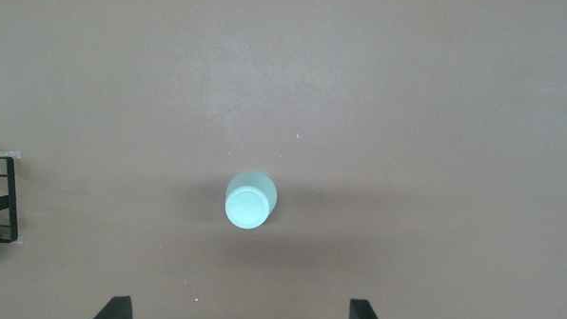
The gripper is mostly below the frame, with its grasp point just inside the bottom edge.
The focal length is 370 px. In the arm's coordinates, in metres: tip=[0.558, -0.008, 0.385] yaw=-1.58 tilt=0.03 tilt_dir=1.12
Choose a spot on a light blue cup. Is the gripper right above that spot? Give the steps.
Light blue cup: pixel (250, 191)
Spot straight below the gripper: (264, 195)
Offset right in the image ≈ -0.018 m
Offset up in the image ≈ 0.005 m
Image right, in the arm's axes = (cos(yaw), sin(yaw)) = (cos(-1.58), sin(-1.58)) = (-0.009, -1.000)
Image up, in the arm's axes = (-sin(yaw), cos(yaw)) = (1.000, -0.009)
Move = offset right × image right + offset up × image up = -0.018 × (-0.009, -1.000) + 0.005 × (1.000, -0.009) = (0.005, 0.018) m
Target = tip + move = (0.558, -0.008) + (0.005, 0.018) = (0.563, 0.010) m
Distance to move = √(0.005² + 0.018²) = 0.019 m
Lined up (within 0.02 m)? 0.019 < 0.02, so yes
